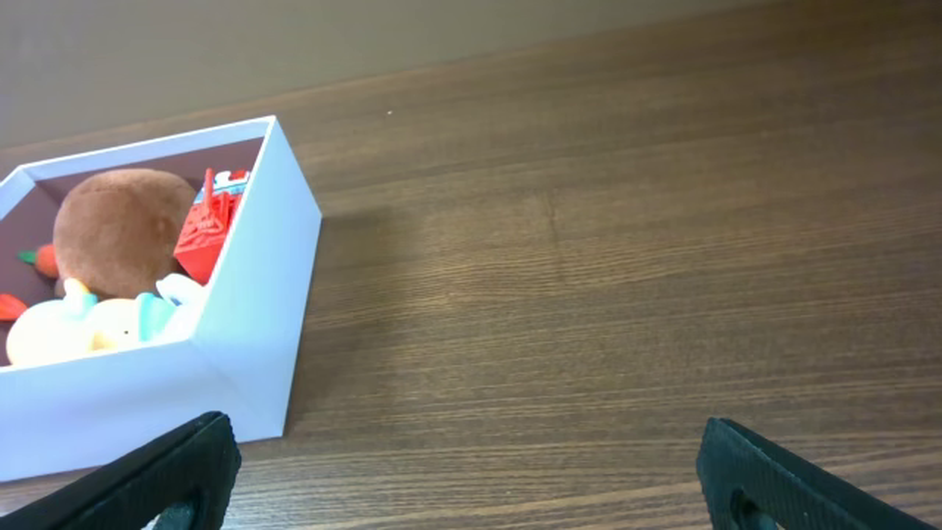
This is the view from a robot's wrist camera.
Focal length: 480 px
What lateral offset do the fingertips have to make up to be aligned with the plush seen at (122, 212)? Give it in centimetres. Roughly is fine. left by 21 centimetres
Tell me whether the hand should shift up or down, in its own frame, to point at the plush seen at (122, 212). down
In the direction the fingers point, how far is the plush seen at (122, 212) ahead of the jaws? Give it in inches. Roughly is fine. about 8 inches
